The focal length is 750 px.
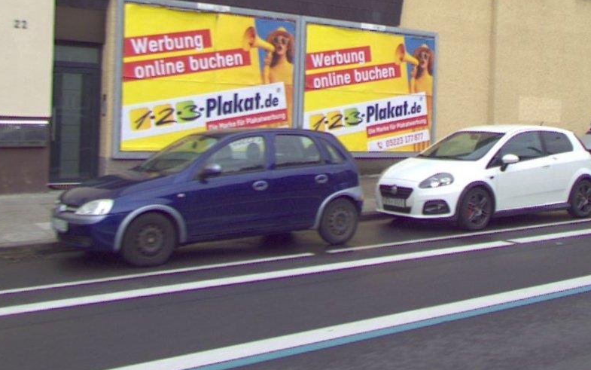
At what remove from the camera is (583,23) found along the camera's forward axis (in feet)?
64.2

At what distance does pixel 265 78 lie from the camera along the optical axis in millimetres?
14848

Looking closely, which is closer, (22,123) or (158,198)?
(158,198)

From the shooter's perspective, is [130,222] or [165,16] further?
[165,16]

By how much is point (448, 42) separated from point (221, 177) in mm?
10528

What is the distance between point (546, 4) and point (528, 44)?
1228 mm

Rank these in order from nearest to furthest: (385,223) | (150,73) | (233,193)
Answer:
(233,193) < (385,223) < (150,73)

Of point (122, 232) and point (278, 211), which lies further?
point (278, 211)

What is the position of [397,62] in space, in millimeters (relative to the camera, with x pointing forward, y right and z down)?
(16573, 2292, -2661)

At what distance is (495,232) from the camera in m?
9.99

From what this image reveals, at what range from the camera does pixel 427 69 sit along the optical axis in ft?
55.9

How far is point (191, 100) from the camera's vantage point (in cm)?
1405

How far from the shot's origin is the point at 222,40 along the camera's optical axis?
1428cm

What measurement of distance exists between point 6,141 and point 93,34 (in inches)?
96.9

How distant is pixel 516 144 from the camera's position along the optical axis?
1091cm

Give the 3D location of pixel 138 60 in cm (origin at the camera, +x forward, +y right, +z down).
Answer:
(1345, -282, -215)

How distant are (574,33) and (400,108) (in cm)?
614

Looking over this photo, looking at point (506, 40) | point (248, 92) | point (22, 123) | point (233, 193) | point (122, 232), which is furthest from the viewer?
point (506, 40)

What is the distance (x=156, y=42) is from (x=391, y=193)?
5486 millimetres

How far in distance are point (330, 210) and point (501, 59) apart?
10.5m

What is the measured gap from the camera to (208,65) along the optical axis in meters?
14.2

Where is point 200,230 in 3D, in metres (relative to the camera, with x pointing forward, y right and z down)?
(8.30, -1.03, 0.46)

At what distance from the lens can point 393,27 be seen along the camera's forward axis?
1639 centimetres
